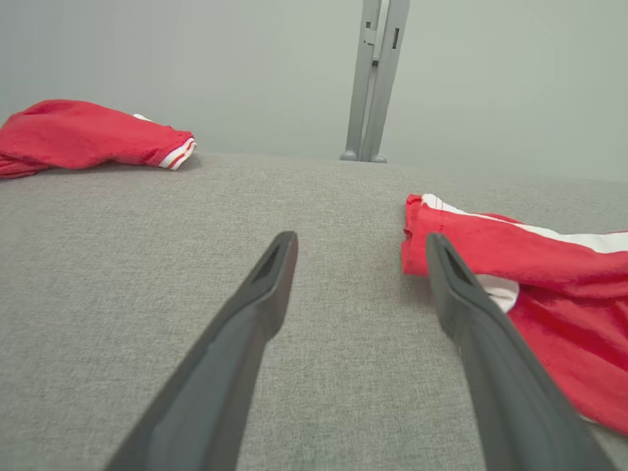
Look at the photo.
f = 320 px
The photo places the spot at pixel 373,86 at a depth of 0.646 m.
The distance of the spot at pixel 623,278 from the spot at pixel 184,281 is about 0.316 m.
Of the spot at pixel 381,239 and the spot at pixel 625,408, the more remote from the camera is the spot at pixel 381,239.
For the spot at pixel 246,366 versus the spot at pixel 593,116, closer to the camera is the spot at pixel 246,366.
